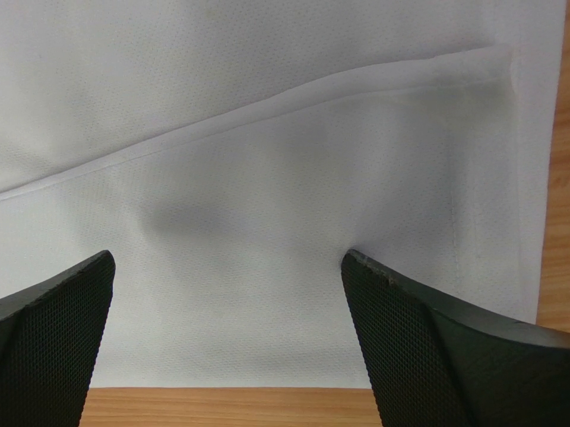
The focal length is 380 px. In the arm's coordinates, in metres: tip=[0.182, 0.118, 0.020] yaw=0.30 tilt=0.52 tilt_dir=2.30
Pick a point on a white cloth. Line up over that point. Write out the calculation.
White cloth: pixel (383, 162)
Where the gripper would land: (238, 240)
Error right in the image ≈ 0.052 m
Error up in the image ≈ 0.037 m
Image right, in the arm's axes = (cos(yaw), sin(yaw)) = (cos(0.30), sin(0.30)) = (0.955, 0.296)
Image up, in the arm's axes = (-sin(yaw), cos(yaw)) = (-0.296, 0.955)
Move = error right × image right + error up × image up = 0.052 × (0.955, 0.296) + 0.037 × (-0.296, 0.955) = (0.039, 0.051) m
Target = tip + move = (0.182, 0.118) + (0.039, 0.051) = (0.221, 0.169) m
Distance to move = √(0.039² + 0.051²) = 0.064 m
Lined up before the move (within 0.02 m)? 0.064 ≥ 0.02, so no
